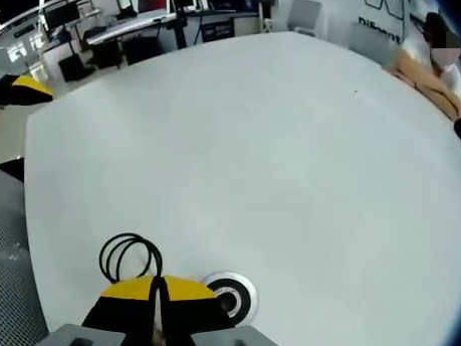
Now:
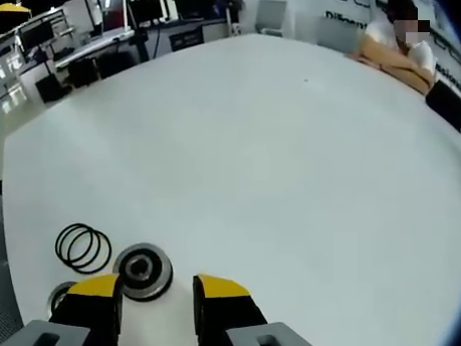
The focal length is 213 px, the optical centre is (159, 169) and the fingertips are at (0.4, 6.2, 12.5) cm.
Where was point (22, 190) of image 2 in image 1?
[44, 176]
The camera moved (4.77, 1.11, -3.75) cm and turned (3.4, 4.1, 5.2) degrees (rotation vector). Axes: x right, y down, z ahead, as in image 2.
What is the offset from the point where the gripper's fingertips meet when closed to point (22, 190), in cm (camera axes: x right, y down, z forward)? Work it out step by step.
Match in image 1: (44, 176)
Lens distortion: too large to triangulate
Estimated depth ≈ 26.7 cm
Right of the camera ≈ -20.1 cm
Down from the camera ≈ 3.1 cm
Offset = (right, down, depth) - fingertips = (-20.1, 3.1, 26.7) - (0.4, 6.2, 12.5) = (-20.5, -3.1, 14.2) cm
Between the fingers? no
